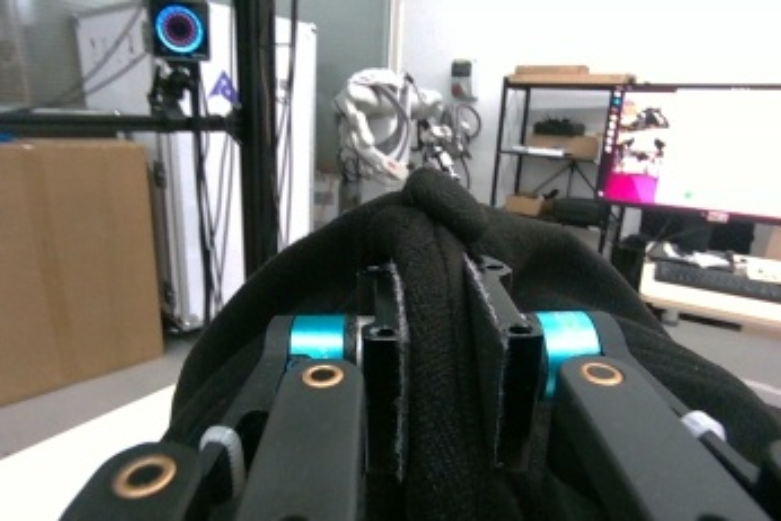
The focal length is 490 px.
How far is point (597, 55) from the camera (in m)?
2.752
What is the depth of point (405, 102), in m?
2.941
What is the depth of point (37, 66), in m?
2.101
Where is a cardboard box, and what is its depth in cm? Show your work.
Location: (28, 278)
Opposite edges: (16, 143), (39, 393)
Size in pixels = sqrt((39 - 16)^2 + (393 - 143)^2) = 251 px
Physical size: about 86.0 cm
Depth = focal length * physical size / size in pixels = 490 * 86.0 / 251 = 167.9 cm
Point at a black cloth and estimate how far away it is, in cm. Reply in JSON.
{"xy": [461, 501], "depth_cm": 8.2}
